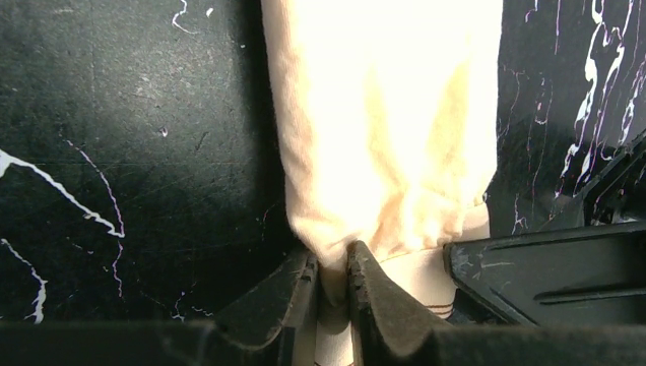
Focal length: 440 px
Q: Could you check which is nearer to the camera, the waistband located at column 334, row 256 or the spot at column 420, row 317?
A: the spot at column 420, row 317
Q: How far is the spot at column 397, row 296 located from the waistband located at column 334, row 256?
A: 1.7in
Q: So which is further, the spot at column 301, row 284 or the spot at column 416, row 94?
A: the spot at column 416, row 94
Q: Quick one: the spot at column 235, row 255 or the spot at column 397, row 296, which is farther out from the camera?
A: the spot at column 235, row 255
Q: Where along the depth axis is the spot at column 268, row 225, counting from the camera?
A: 5.3in
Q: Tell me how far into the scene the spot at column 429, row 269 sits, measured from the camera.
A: 6.4in
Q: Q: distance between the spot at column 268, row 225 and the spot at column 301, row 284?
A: 1.5in
